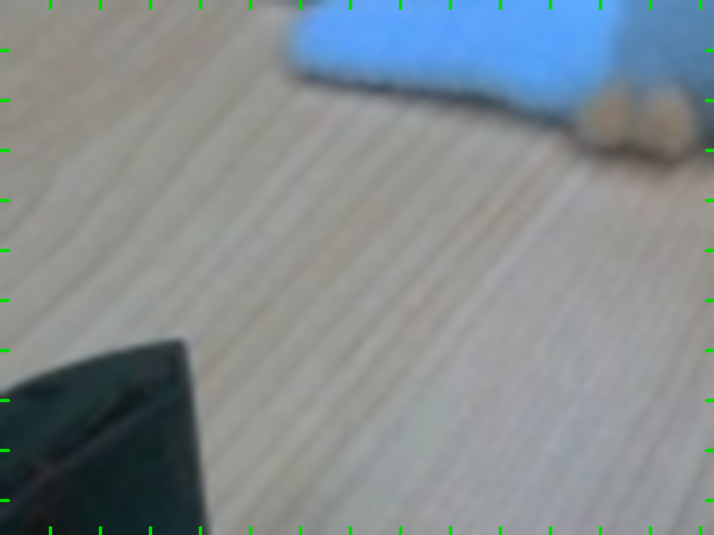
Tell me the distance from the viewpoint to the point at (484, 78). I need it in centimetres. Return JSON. {"answer_cm": 19}
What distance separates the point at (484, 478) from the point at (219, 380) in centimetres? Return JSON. {"answer_cm": 4}
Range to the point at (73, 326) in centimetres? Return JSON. {"answer_cm": 18}
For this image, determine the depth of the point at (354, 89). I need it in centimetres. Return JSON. {"answer_cm": 21}
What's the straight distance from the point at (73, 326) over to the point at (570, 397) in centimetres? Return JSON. {"answer_cm": 7}
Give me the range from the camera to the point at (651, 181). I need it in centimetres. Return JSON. {"answer_cm": 17}
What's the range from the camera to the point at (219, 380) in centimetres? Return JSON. {"answer_cm": 17}
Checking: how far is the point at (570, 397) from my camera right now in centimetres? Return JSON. {"answer_cm": 15}
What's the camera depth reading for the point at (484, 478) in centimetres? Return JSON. {"answer_cm": 14}
